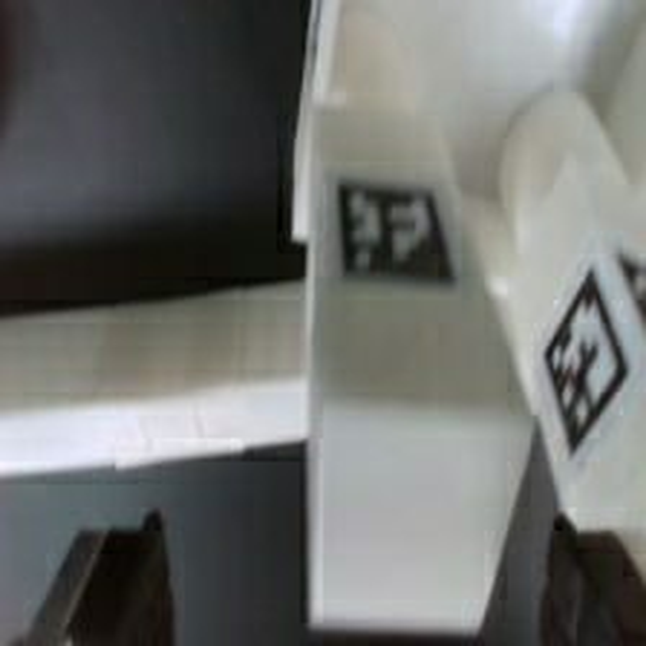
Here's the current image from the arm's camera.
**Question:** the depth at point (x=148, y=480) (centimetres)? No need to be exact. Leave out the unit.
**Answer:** 23

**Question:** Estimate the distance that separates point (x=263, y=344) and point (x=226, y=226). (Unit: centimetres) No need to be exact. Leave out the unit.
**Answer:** 3

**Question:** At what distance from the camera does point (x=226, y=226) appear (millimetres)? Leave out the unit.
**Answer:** 169

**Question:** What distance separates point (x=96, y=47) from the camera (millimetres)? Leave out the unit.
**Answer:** 141

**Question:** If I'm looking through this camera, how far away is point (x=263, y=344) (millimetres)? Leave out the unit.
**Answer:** 166

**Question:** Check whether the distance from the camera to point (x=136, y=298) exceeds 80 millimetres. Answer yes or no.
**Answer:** yes

